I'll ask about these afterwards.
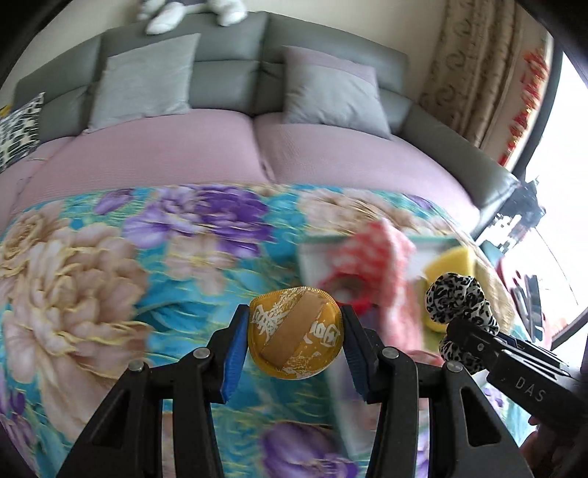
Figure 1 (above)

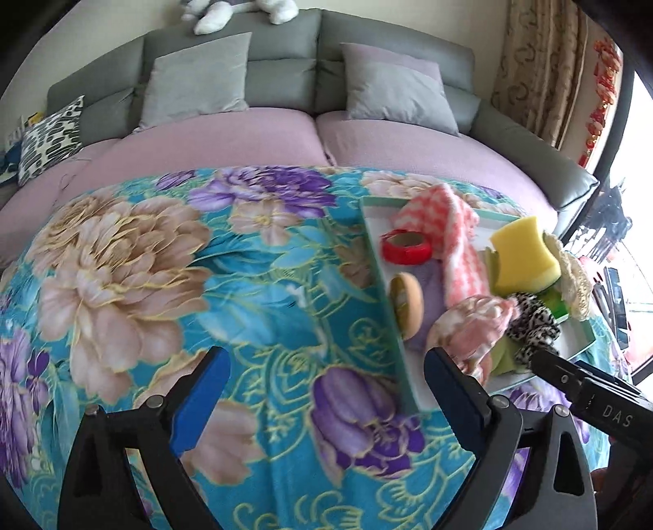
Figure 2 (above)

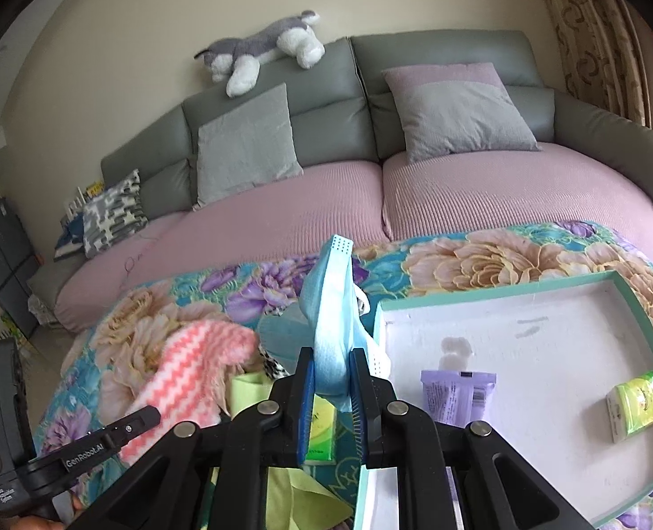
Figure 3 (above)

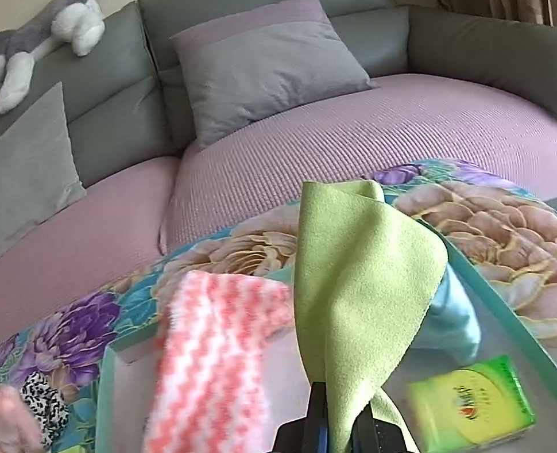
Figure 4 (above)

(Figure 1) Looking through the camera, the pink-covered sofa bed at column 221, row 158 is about 41.4 centimetres away.
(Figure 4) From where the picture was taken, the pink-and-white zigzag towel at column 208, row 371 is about 20.8 centimetres away.
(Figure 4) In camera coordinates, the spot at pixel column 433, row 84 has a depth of 70.6 centimetres.
